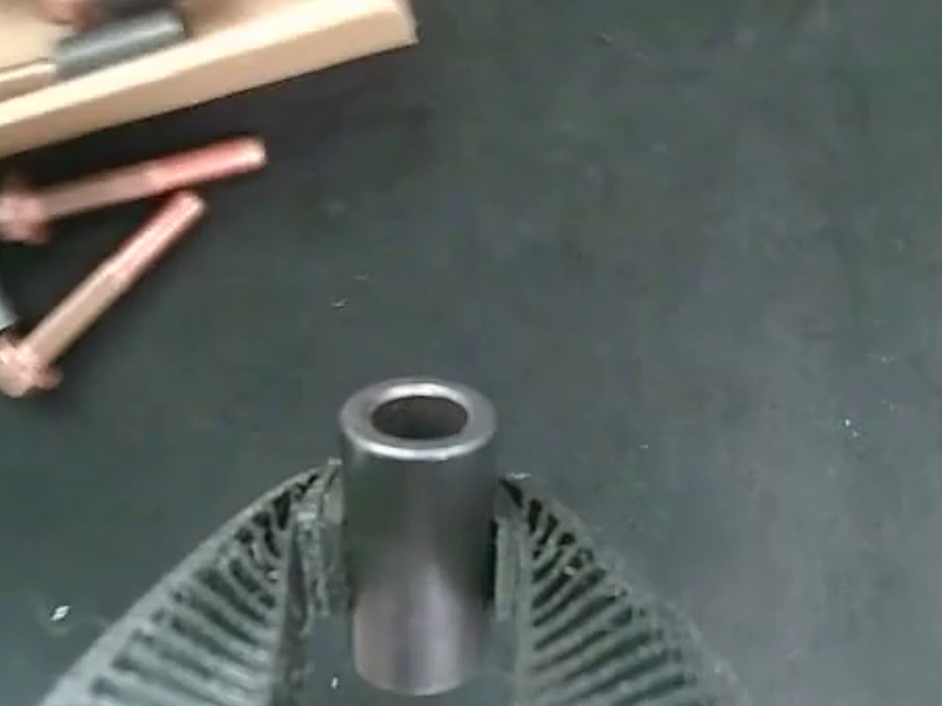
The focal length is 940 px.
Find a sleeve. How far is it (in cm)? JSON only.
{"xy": [411, 536], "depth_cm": 11.5}
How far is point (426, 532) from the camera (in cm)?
11.5
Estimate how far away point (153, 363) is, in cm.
27.6
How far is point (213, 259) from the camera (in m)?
0.271
